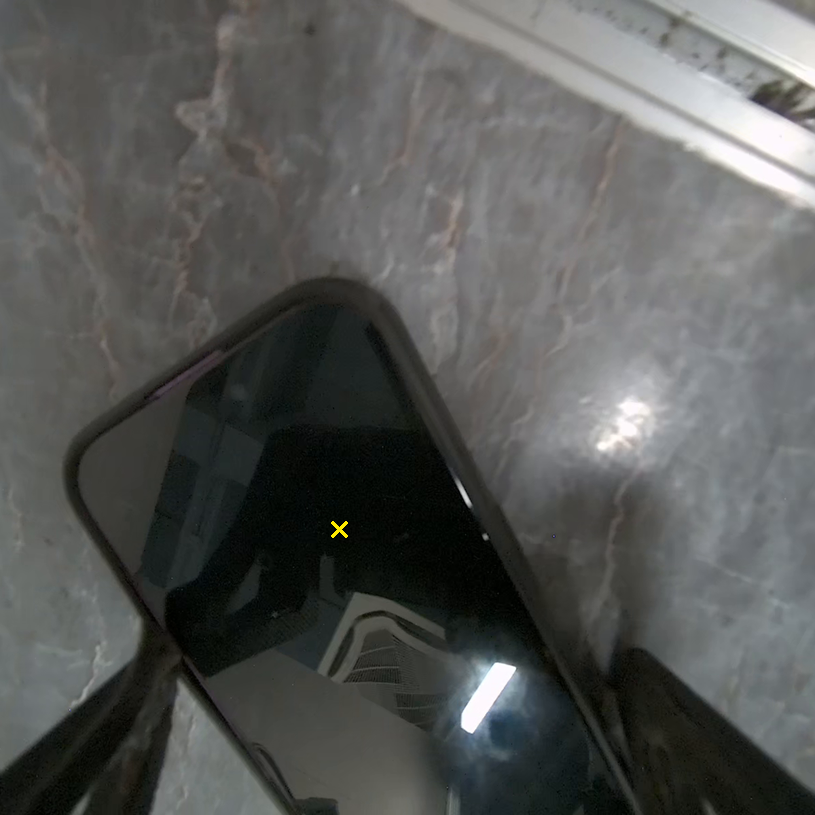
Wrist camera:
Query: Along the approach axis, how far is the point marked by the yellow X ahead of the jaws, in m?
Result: 0.009
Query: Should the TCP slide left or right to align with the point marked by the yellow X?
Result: left
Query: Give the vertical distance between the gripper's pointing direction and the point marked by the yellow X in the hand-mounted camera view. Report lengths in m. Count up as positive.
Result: 0.027
